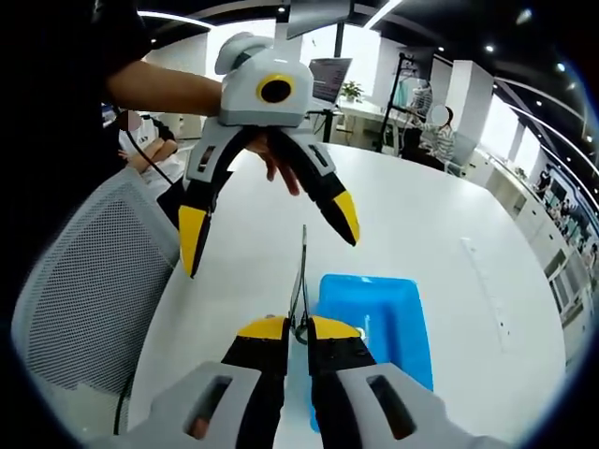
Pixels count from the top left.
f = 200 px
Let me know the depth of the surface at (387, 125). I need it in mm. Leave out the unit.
1886
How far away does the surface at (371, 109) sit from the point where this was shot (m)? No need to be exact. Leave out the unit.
1.95
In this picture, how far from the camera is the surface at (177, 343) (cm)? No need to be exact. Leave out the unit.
17
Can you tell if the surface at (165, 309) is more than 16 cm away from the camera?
Yes.
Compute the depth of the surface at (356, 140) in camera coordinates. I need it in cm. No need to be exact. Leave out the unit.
259
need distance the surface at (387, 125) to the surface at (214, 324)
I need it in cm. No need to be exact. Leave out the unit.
239
